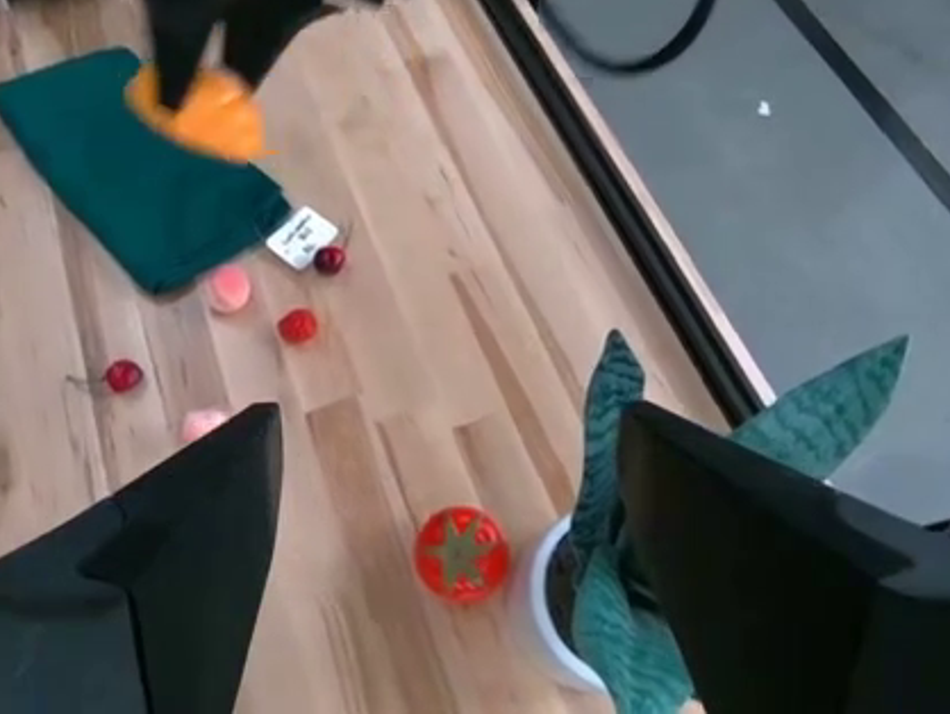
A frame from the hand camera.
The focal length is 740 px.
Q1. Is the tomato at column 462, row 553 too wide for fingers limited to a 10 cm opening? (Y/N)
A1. N

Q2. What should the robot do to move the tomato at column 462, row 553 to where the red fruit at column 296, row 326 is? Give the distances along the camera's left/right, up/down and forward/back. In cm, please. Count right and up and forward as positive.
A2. [-10.6, 12.7, 9.4]

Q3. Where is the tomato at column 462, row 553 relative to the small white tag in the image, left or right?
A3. right

